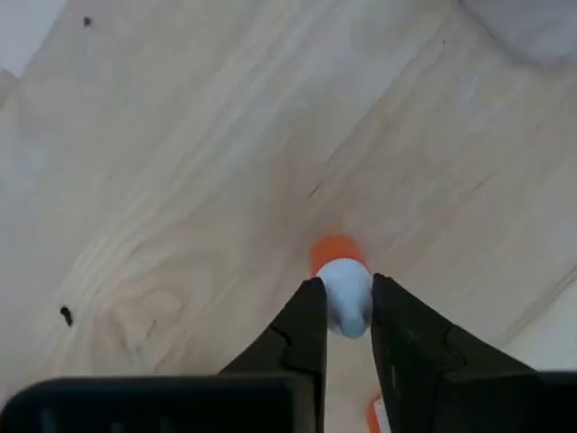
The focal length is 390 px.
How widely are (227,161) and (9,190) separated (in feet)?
0.251

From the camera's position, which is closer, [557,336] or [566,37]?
[566,37]

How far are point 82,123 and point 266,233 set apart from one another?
0.072 m

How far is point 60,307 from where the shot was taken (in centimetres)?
14.6

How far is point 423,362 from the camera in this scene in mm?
63

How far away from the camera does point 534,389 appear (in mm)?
36

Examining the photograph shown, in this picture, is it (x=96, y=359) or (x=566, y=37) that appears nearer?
(x=566, y=37)

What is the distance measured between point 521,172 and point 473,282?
43 millimetres

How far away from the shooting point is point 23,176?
0.137m

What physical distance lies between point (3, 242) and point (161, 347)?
0.221ft

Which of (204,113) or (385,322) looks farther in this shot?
(204,113)

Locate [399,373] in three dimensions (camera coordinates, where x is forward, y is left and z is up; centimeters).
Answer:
(7.5, -2.2, -3.1)

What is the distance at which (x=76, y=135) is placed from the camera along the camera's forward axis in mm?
134

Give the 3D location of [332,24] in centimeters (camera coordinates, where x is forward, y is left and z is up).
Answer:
(12.5, -1.4, 6.2)

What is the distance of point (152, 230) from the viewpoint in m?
0.140

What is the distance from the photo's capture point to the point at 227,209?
13.8 cm

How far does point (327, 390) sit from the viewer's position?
0.151 m
